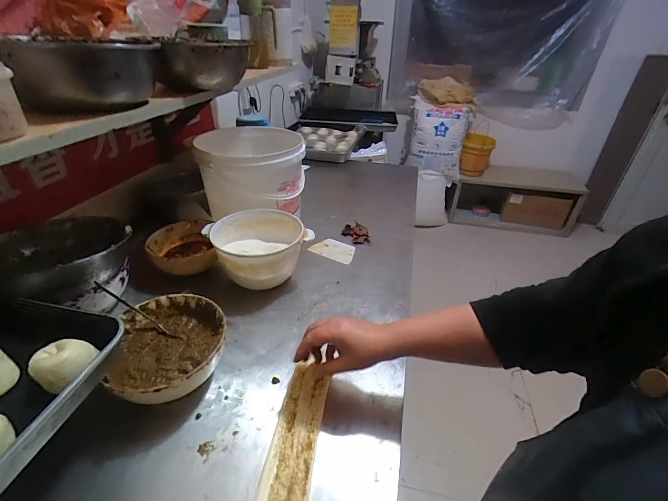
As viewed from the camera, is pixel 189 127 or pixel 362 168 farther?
pixel 362 168

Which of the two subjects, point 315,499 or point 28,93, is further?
point 28,93

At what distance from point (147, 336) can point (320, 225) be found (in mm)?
534

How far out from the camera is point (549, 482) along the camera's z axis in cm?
22.2

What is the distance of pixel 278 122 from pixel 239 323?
5.646ft

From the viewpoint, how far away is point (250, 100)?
4.913 ft

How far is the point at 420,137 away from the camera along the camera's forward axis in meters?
2.572

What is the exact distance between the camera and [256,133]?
3.113ft

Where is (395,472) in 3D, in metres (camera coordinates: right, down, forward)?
(0.078, 0.283, 0.423)

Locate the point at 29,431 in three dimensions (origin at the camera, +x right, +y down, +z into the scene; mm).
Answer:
(-295, 176, 321)

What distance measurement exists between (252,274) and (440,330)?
36.0 centimetres

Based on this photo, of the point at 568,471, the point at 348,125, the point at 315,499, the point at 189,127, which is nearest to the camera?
the point at 568,471

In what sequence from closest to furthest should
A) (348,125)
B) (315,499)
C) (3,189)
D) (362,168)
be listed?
(315,499)
(3,189)
(362,168)
(348,125)

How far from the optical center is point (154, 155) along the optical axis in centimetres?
103.4

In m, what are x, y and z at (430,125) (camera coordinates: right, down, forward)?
(0.753, -0.978, 2.586)

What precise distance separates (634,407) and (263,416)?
0.419 m

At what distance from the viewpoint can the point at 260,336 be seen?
596 millimetres

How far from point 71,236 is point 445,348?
0.701 meters

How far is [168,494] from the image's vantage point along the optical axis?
0.380 meters

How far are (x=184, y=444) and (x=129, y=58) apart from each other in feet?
1.714

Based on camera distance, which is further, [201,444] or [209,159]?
[209,159]

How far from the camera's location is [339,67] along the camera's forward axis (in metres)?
2.299

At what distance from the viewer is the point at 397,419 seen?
0.490 m
